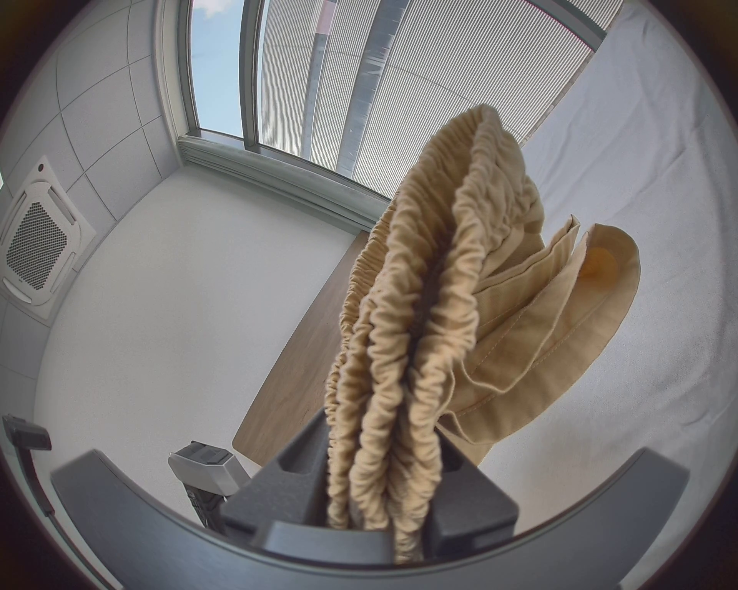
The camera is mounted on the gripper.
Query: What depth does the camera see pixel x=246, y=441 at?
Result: Roughly 27.8 in from the viewpoint.
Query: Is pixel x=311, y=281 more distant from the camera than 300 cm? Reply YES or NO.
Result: NO.
